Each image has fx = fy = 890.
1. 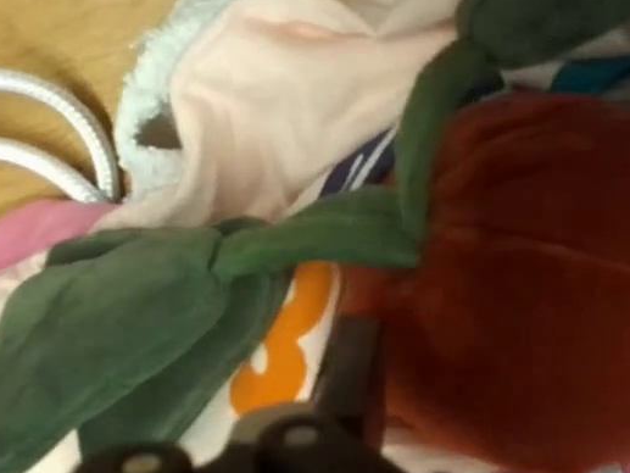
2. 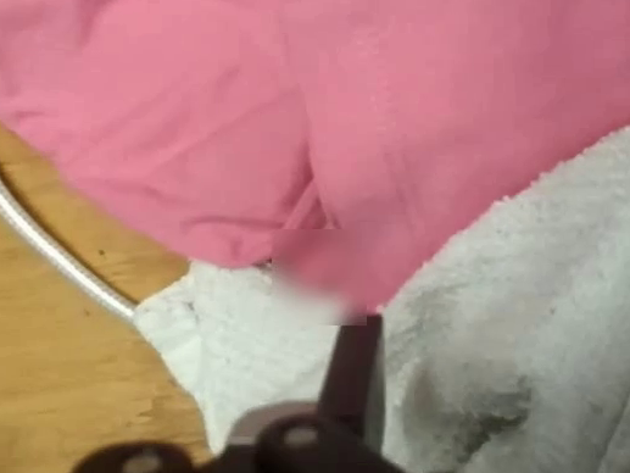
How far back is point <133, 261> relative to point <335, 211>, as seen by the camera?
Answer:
about 10.5cm
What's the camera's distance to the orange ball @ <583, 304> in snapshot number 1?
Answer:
about 14.3cm
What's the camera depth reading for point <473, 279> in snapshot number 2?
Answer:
about 16.9cm
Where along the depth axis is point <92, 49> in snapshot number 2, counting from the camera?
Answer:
about 27.0cm
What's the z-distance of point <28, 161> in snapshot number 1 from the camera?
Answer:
about 27.4cm
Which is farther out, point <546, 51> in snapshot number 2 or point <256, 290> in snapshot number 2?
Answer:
point <256, 290> in snapshot number 2
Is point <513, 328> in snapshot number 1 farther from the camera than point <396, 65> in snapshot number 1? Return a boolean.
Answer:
false
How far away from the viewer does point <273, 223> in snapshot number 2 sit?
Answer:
about 24.2cm
